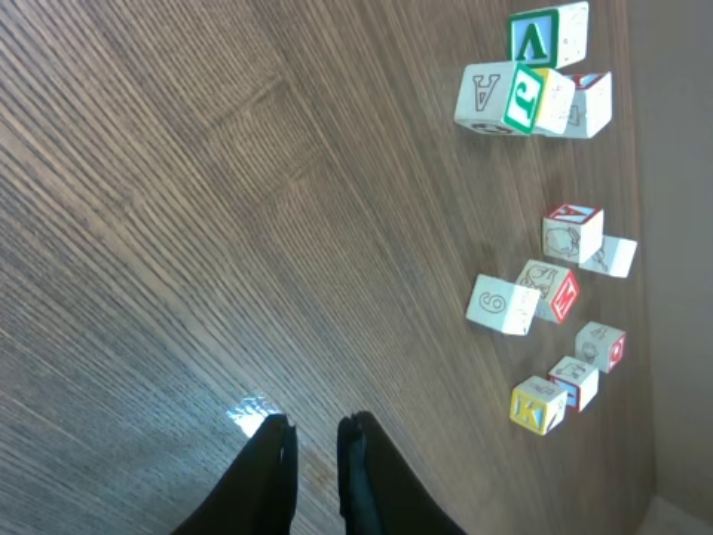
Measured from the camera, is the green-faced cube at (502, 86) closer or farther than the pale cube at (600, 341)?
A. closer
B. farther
A
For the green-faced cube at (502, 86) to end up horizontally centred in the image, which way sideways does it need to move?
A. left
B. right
A
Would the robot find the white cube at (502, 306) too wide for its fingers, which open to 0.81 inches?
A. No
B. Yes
B
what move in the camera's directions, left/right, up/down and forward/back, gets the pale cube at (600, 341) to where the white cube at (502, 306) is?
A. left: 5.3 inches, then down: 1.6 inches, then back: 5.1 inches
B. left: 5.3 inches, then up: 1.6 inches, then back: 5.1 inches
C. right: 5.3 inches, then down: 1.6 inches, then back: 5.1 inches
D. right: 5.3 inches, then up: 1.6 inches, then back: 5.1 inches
B
